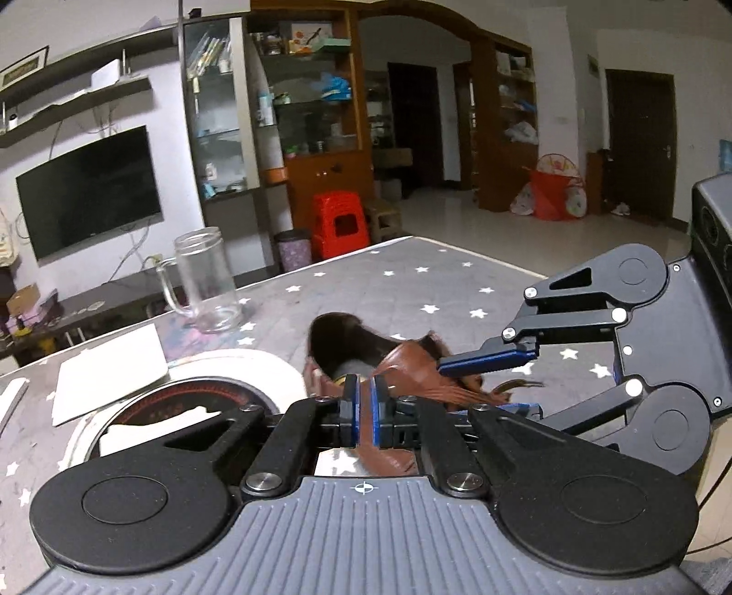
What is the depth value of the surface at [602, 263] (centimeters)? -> The surface at [602, 263] has a depth from the camera of 16 cm.
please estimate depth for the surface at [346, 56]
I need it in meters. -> The surface at [346, 56] appears at a camera distance of 2.20 m.
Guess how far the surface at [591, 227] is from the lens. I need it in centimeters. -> The surface at [591, 227] is at a depth of 293 cm.
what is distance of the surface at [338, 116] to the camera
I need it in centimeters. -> From the viewpoint of this photo, the surface at [338, 116] is 246 cm away.
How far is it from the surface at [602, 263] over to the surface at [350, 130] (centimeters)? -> Between the surface at [602, 263] and the surface at [350, 130], the distance is 268 cm.
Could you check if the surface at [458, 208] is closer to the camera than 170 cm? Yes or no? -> no
